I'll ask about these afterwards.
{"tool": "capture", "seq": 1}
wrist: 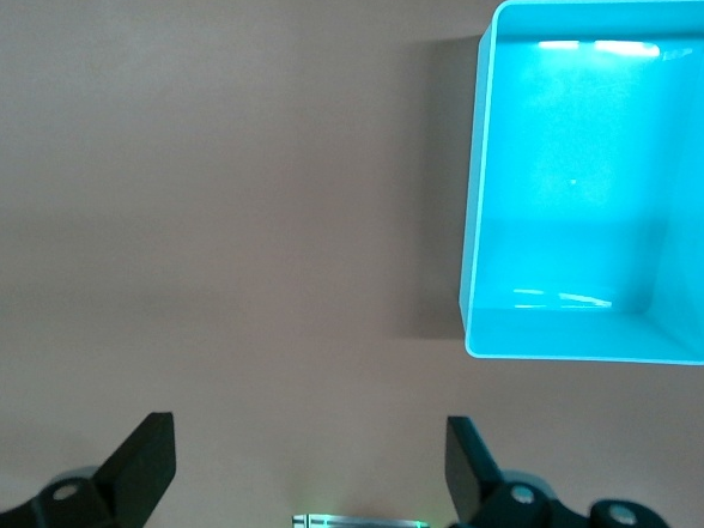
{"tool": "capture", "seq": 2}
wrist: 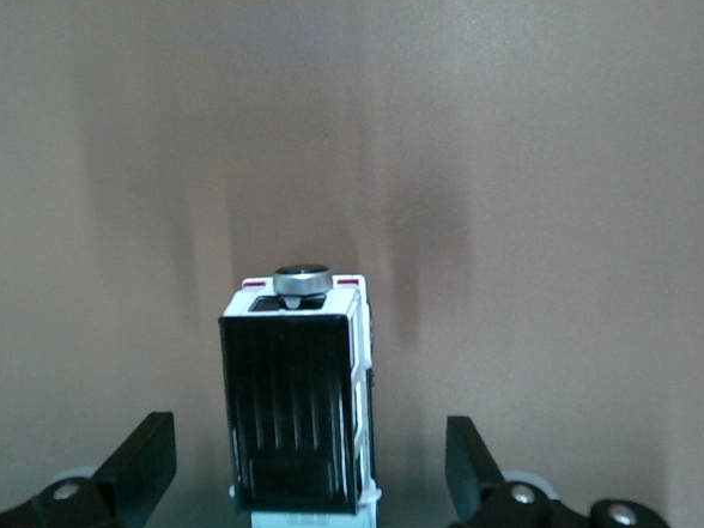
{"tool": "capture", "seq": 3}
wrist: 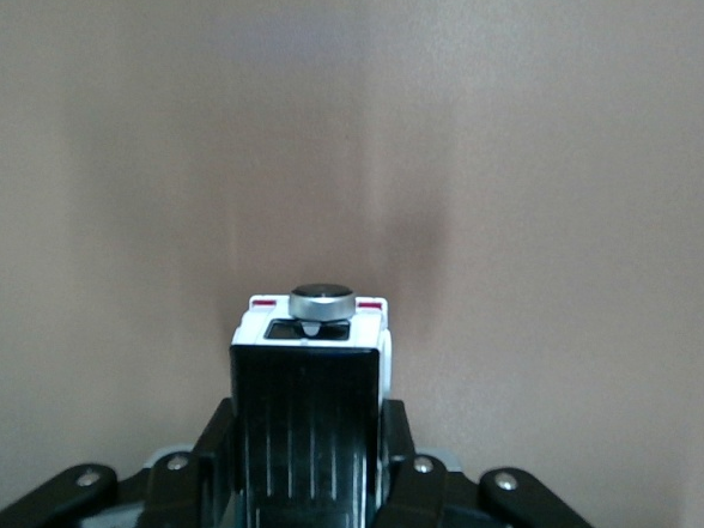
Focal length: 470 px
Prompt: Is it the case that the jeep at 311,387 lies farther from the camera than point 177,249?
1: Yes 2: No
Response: 2

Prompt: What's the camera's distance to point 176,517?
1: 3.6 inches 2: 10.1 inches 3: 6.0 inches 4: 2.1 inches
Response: 1

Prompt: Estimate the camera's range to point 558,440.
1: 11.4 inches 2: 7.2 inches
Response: 2

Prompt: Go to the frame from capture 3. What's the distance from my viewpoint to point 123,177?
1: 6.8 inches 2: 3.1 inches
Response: 1

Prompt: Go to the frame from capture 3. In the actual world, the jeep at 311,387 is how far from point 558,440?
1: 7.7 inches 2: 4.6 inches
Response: 2

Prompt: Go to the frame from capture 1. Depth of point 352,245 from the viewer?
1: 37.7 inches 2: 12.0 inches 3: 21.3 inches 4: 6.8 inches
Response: 3

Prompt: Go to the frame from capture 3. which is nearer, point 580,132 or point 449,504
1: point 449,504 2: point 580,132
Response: 1

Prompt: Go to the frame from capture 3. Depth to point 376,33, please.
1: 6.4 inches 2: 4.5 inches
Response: 1

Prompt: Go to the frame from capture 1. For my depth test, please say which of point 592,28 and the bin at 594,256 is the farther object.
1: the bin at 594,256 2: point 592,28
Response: 1

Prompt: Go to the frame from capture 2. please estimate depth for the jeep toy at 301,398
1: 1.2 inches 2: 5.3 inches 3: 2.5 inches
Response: 2

